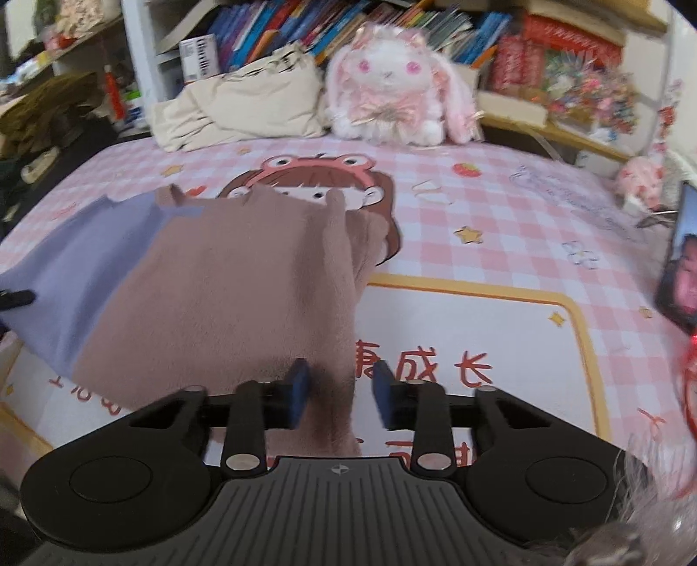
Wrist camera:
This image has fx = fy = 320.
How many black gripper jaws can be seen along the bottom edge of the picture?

There are two black gripper jaws.

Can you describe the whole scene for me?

A black two-jawed gripper reaches over a table with a pink checked cover decorated with cartoon pictures and red characters. A dusty-pink piece of fabric with a bluish-purple part lies folded on the table. Behind it are a cream cloth, a plush rabbit and rows of books, with part of a screen at the right edge.

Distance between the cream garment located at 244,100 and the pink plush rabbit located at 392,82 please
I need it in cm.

25.0 cm

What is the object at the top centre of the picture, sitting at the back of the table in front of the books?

It is a pink and white plush rabbit with long floppy ears and a bow.

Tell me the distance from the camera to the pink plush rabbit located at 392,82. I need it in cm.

34.8 cm

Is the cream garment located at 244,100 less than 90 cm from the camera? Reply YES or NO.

YES

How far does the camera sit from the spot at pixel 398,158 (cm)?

39.0 cm

